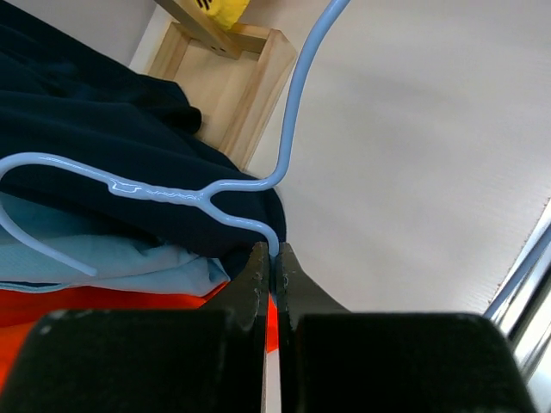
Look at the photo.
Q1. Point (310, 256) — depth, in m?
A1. 0.405 meters

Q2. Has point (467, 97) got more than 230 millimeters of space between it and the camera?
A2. yes

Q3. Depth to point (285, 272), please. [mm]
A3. 104 millimeters

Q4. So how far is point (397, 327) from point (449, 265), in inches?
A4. 13.5 inches

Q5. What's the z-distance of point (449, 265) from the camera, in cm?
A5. 33.2 centimeters

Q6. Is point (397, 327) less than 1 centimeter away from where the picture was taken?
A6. no

